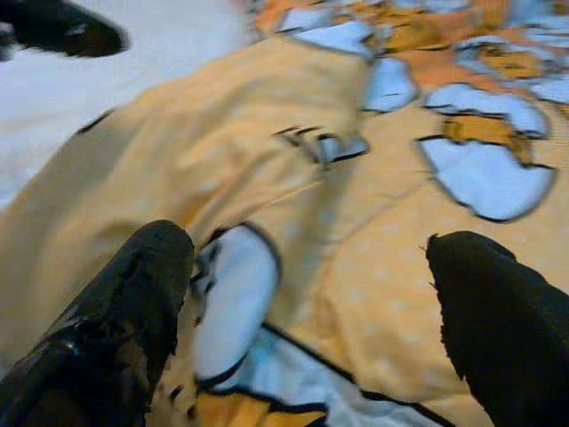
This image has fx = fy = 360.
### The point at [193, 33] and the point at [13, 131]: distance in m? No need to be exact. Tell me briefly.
The estimated distance from the point at [13, 131] to the point at [193, 33] is 0.30 m.

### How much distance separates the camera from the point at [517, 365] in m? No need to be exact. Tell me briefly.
The distance from the camera to the point at [517, 365] is 0.07 m.

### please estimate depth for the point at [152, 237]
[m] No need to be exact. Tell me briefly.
Along the camera's viewing axis, the point at [152, 237] is 0.09 m out.

